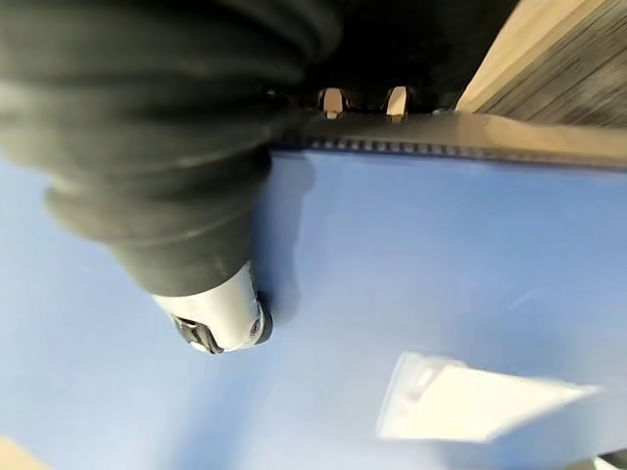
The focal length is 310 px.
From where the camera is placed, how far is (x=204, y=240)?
6.9 cm

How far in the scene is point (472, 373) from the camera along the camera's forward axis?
0.138 metres

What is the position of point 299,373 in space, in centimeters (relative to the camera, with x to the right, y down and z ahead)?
(0.0, 6.2, 15.3)

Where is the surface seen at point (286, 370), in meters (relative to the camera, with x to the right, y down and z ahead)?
(-0.006, 0.061, 0.154)

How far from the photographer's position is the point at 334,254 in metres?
0.093

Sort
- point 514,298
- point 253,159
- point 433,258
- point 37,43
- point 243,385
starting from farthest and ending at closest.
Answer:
point 243,385, point 514,298, point 433,258, point 253,159, point 37,43

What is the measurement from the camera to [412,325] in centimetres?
11.6

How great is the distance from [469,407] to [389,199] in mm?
127

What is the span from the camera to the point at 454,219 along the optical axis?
0.283ft

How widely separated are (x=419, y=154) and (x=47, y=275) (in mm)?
170

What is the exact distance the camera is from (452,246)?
9.3cm

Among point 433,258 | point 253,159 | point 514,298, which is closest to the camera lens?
point 253,159

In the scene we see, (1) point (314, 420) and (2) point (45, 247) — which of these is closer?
(2) point (45, 247)

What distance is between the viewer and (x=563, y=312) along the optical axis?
0.404 ft

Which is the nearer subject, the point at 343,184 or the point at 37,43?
the point at 37,43

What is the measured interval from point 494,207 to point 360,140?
0.041m

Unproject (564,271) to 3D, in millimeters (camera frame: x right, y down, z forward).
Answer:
(96, 8, 110)

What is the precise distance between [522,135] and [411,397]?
0.128 metres

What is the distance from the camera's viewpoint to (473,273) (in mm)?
105

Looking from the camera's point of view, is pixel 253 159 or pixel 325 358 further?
pixel 325 358

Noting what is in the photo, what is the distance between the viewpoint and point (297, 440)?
0.200 metres

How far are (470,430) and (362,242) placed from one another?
5.39 inches

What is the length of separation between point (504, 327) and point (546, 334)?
0.029 metres
